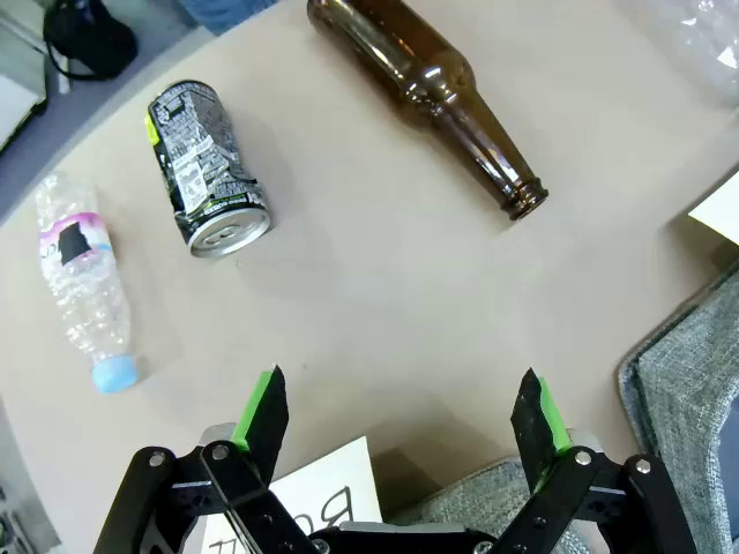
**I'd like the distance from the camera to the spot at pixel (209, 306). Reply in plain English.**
Around 257 millimeters.

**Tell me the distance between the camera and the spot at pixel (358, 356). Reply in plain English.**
Around 250 millimeters.

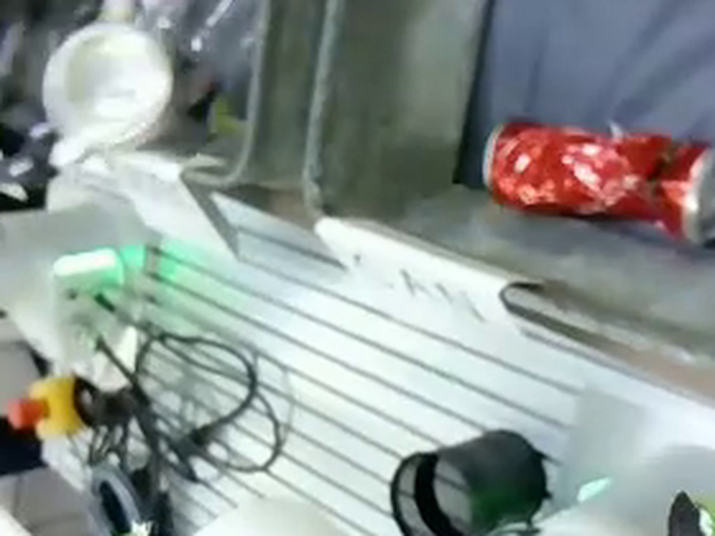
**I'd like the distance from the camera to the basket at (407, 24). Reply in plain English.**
Around 551 millimeters.

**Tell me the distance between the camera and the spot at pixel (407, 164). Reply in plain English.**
Around 576 millimeters.

